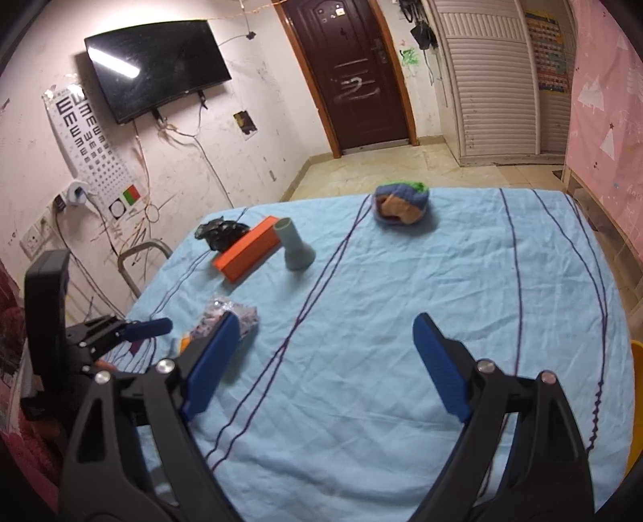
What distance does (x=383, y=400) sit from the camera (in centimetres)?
12.8

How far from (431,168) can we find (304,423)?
2.026 meters

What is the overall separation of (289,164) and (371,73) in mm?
1198

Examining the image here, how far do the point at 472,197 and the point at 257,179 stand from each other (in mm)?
1692

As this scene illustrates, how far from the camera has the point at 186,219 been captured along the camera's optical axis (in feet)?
3.638

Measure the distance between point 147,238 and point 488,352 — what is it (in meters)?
1.179

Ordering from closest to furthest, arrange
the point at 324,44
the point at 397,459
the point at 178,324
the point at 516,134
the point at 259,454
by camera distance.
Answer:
the point at 397,459, the point at 259,454, the point at 178,324, the point at 516,134, the point at 324,44

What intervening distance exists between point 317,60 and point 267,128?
2.912 ft

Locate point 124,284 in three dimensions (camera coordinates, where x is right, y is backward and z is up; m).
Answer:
(-0.811, -0.749, -0.127)

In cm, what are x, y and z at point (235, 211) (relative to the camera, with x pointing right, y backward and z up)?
(-15.3, -40.0, 7.2)

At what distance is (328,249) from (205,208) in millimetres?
1215

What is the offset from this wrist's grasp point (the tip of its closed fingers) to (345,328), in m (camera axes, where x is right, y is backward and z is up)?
(0.014, -0.048, -0.019)

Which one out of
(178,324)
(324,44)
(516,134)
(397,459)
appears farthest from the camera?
(324,44)

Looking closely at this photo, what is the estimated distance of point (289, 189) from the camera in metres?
2.161

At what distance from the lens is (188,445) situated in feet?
0.128

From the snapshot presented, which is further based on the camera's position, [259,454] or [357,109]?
[357,109]

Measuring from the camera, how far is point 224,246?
0.292 meters

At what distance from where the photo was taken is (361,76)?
6.213ft

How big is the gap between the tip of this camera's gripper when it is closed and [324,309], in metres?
0.068

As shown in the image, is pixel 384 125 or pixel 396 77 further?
pixel 384 125

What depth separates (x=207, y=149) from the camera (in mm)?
1247

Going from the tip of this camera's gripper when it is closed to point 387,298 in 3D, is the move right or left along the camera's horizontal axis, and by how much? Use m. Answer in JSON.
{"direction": "right", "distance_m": 0.047}

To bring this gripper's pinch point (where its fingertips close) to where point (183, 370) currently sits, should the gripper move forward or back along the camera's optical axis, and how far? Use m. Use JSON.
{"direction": "back", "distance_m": 0.062}

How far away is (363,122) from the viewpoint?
2216mm

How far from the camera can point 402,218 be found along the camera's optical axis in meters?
0.227

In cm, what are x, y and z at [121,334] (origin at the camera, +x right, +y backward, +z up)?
(-19.0, -16.3, -7.6)

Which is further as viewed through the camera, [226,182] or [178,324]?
[226,182]
